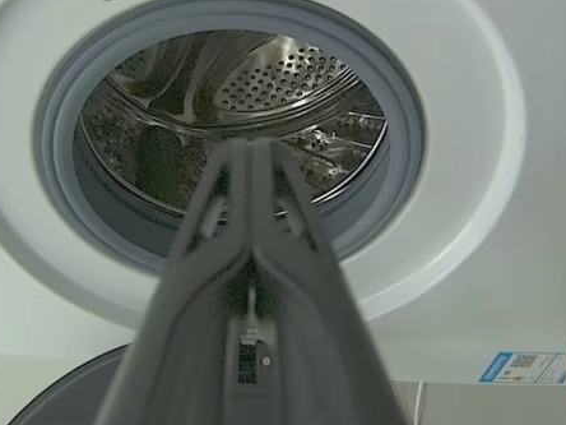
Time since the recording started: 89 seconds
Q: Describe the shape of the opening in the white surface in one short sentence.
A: The opening is round.
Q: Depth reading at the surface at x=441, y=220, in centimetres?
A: 62.8 cm.
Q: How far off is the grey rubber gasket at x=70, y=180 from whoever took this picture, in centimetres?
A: 57.0 cm.
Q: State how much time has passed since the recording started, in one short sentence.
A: 89 seconds have passed since the recording started.
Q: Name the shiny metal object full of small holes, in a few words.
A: A washing machine drum
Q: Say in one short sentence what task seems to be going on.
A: A gripper seems to be reaching toward an open washing machine, perhaps to load or unload it.
